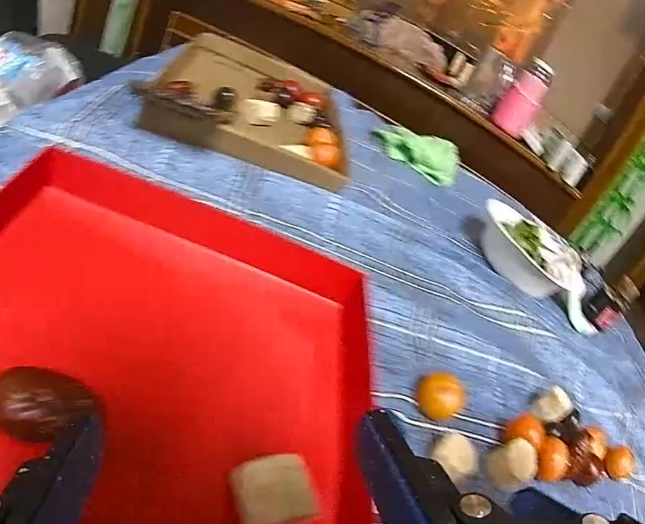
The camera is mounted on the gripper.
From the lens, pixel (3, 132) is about 27.8 centimeters away.
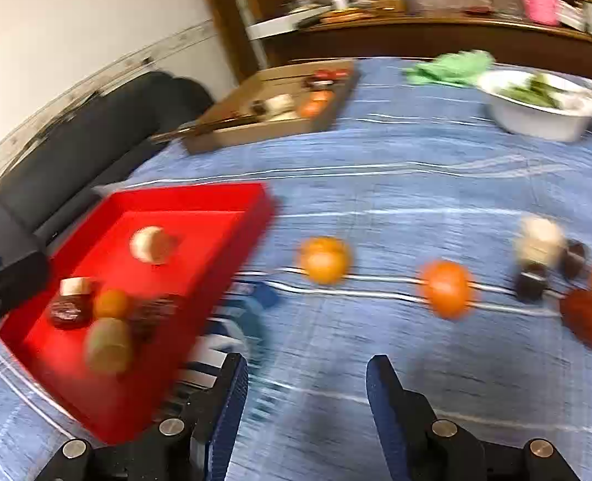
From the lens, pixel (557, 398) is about 12.0 centimeters away.
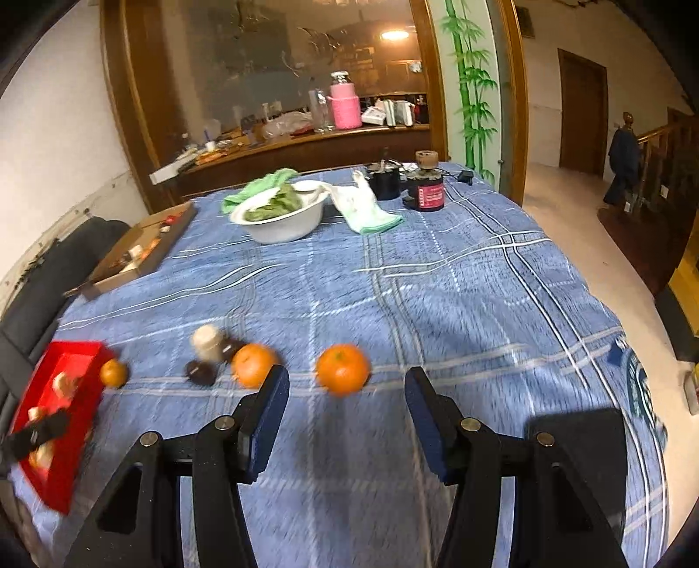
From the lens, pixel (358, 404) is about 17.7 centimeters away.
